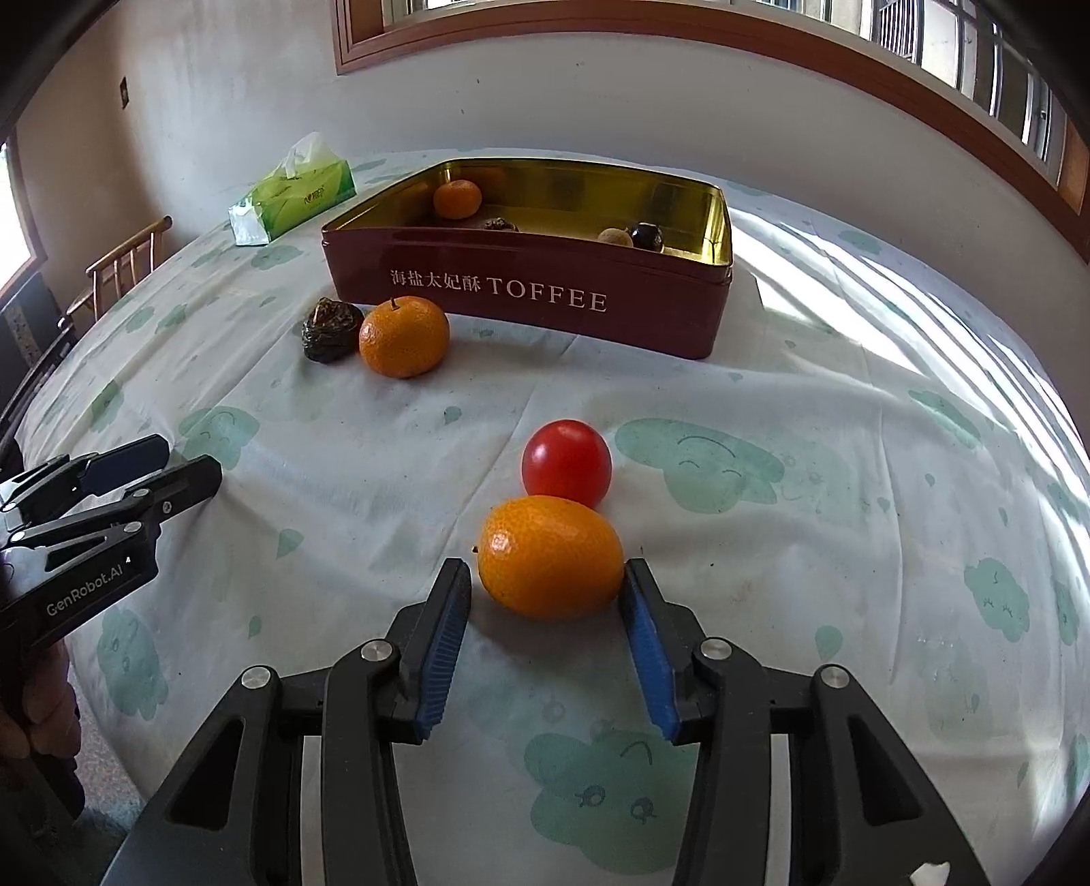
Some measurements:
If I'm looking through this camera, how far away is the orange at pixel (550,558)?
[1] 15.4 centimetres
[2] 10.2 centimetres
2
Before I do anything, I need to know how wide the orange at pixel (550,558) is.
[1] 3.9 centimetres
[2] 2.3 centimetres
1
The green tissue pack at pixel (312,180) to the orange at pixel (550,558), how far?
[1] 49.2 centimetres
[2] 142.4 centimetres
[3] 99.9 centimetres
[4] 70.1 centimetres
1
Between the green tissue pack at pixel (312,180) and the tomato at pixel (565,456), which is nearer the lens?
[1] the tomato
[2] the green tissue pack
1
